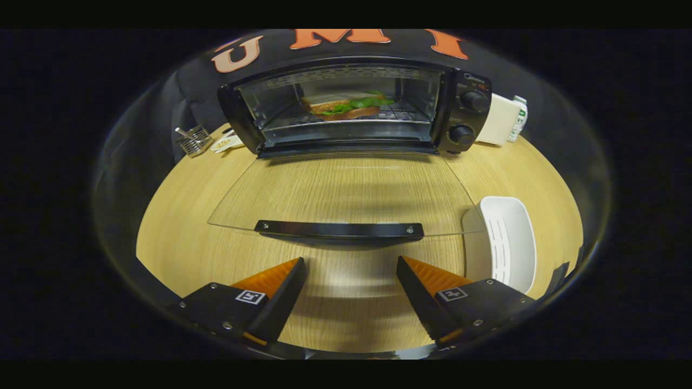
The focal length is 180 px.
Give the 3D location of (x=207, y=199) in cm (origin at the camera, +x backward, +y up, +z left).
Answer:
(-24.4, 0.4, 25.9)

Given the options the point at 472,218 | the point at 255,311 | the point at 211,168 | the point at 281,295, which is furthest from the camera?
the point at 211,168

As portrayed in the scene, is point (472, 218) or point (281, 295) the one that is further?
point (472, 218)

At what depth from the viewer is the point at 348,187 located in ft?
0.737

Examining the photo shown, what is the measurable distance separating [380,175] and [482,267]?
7.02 inches

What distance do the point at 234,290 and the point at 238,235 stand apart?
0.152 metres

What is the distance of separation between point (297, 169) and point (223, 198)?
5.55 inches

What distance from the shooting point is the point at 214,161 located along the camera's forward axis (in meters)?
0.308

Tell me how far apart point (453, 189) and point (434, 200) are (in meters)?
0.038

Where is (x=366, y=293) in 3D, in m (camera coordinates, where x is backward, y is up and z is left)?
(-0.151, -0.103, -0.016)

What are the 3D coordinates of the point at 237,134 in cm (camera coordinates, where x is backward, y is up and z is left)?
(-21.5, 11.9, 17.6)

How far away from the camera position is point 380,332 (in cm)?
12.6

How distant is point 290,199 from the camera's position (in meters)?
0.223

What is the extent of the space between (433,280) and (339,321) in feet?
0.357

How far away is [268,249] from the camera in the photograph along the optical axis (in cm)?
18.7

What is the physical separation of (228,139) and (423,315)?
559 mm

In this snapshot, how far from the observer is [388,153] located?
0.816 ft

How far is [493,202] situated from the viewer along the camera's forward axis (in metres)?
0.143

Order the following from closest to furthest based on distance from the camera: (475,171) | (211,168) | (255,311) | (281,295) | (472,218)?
(255,311) < (281,295) < (472,218) < (475,171) < (211,168)

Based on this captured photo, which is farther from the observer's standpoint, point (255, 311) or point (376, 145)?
point (376, 145)

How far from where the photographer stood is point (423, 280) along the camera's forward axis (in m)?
0.101

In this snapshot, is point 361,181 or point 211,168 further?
point 211,168

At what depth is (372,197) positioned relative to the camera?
0.213 meters
